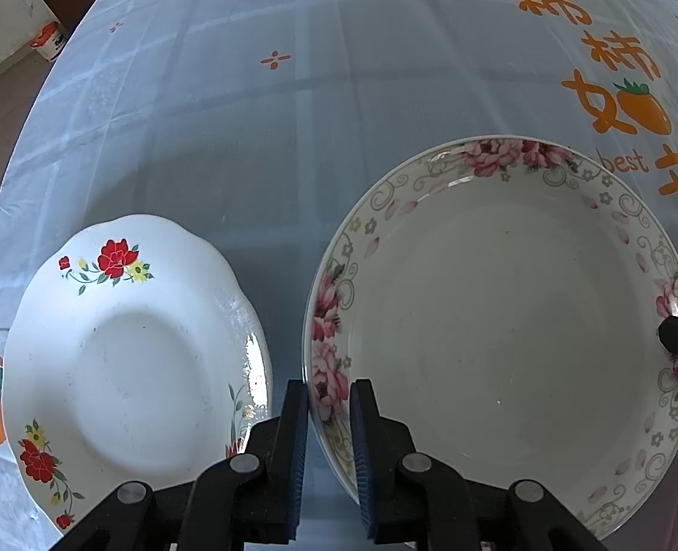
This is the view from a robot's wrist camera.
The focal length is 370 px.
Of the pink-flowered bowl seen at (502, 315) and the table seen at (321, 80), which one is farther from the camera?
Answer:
the table
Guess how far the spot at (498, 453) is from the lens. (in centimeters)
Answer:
13.4 centimeters
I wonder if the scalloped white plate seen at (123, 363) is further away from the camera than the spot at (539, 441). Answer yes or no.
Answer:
yes
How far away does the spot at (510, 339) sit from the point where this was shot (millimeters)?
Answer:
146 millimeters
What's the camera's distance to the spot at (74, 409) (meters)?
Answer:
0.161 meters
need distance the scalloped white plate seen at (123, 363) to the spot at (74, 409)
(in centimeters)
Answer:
4.7 centimeters
